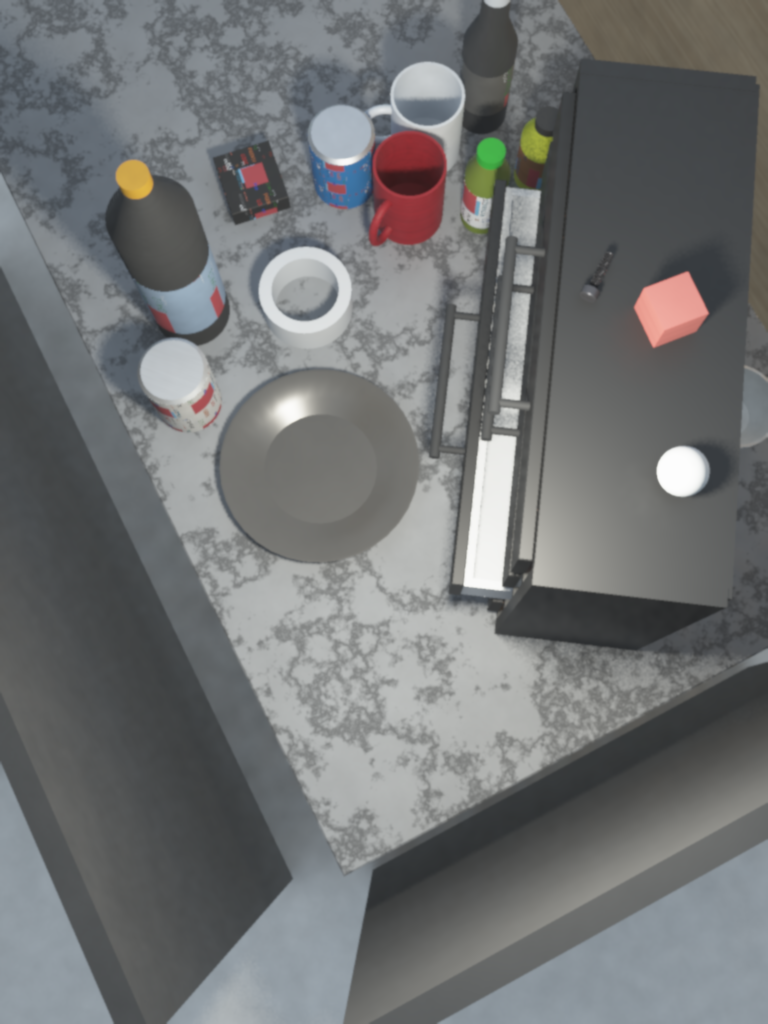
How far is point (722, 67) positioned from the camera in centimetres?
147.5

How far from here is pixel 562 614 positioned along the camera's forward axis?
1034 millimetres

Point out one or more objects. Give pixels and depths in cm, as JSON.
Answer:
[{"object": "bottle", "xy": [534, 149], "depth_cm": 126.2}, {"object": "plate", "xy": [319, 465], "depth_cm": 127.3}]

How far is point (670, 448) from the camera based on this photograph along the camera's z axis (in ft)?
3.024

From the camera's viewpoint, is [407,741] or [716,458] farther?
[407,741]

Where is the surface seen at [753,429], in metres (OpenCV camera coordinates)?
(0.414, -0.092, 1.271)

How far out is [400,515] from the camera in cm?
124.1

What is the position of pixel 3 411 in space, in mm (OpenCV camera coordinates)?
(-472, -125, 1408)

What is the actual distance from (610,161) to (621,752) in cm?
92.5

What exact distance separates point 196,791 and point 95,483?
68.8 centimetres

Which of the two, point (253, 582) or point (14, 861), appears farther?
point (14, 861)

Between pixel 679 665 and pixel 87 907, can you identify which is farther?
pixel 679 665

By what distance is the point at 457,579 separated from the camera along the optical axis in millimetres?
1083

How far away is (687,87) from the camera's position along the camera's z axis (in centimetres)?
99.3

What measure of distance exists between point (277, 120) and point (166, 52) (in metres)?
0.167

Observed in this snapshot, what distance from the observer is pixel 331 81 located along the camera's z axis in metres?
1.383

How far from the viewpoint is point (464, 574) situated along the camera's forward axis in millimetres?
1085

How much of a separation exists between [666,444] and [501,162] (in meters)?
0.438
